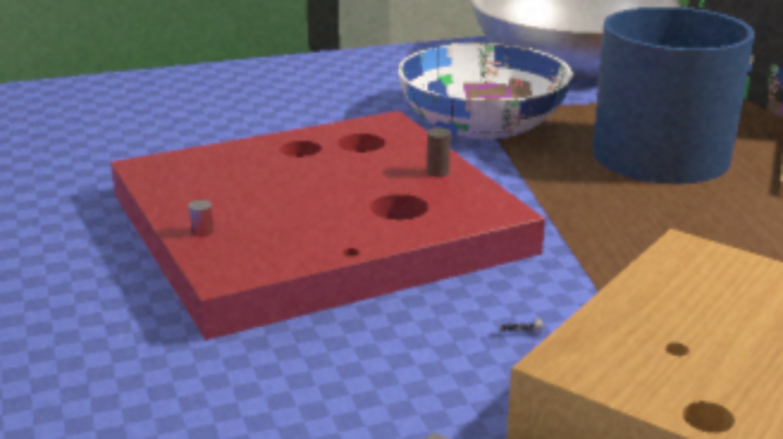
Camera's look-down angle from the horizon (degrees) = 27
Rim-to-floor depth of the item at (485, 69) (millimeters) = 31
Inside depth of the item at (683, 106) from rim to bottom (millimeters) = 85
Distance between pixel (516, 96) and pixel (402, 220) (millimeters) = 252
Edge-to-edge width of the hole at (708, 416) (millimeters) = 19
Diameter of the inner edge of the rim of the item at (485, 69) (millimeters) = 121
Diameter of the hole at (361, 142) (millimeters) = 31
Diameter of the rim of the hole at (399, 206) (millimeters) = 33
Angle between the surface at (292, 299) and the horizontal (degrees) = 90
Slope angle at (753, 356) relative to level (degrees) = 0
